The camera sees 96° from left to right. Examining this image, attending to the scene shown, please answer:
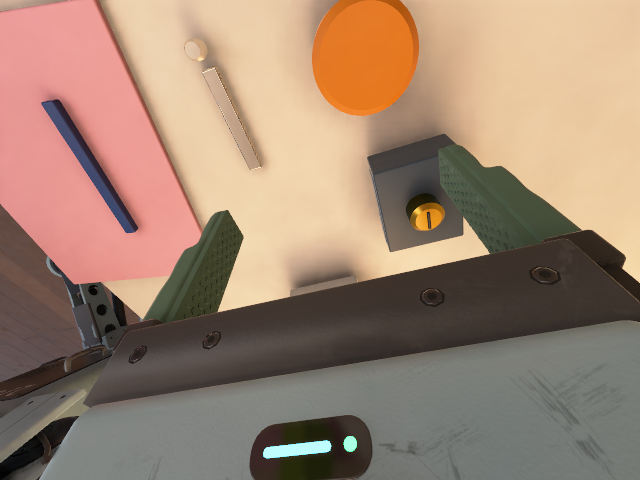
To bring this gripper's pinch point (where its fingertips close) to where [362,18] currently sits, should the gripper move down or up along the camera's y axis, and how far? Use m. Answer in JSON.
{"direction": "up", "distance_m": 0.111}

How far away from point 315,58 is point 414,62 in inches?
2.56

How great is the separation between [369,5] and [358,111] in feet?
0.193

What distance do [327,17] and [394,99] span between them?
0.066 m

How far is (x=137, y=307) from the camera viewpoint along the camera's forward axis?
464 millimetres

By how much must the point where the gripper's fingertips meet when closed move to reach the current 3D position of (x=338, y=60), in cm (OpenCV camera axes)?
(0.6, -9.3, 3.4)

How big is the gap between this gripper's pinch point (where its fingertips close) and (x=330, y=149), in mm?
173

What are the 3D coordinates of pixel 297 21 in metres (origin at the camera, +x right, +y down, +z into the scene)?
(-0.019, -0.183, 0.240)

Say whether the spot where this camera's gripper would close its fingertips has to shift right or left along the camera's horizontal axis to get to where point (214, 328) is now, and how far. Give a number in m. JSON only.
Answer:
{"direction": "left", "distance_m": 0.032}

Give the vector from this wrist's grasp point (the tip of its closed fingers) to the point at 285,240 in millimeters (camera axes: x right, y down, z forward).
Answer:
(-52, 23, 230)

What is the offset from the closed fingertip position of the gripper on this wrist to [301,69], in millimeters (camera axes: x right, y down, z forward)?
(-23, -133, 110)

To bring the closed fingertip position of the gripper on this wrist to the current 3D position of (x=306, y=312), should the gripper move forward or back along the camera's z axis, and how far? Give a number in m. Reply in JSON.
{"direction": "back", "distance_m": 0.086}

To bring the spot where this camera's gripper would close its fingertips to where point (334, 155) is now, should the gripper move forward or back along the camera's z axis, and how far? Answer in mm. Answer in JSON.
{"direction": "forward", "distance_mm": 160}

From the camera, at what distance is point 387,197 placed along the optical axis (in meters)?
0.279

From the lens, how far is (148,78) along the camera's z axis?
0.265 metres

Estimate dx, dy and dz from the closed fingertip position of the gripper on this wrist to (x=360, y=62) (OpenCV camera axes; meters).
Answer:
(0.021, -0.093, 0.035)

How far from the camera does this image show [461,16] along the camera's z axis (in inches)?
9.38

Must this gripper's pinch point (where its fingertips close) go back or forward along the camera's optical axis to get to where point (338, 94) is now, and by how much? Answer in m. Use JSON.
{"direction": "forward", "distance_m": 0.046}

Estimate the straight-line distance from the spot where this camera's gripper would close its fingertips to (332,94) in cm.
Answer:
9.0

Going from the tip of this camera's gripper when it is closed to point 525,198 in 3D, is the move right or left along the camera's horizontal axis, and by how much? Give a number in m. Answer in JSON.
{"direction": "right", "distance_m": 0.059}
